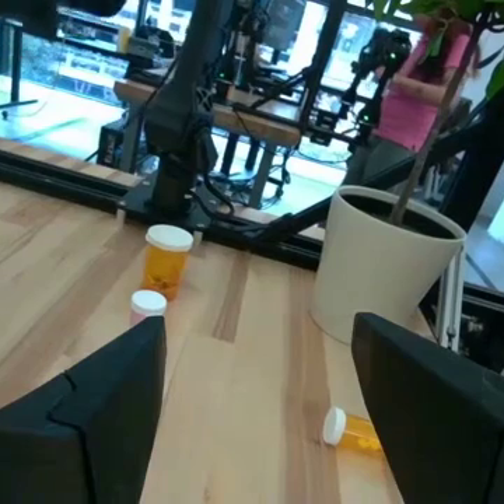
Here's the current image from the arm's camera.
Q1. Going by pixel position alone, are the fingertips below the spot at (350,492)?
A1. No.

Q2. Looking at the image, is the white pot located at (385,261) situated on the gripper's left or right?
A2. Right.

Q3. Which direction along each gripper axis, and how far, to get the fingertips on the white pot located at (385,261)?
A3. Right by 14.5 cm / down by 9.2 cm / forward by 29.7 cm.

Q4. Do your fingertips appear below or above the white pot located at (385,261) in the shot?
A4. Below.

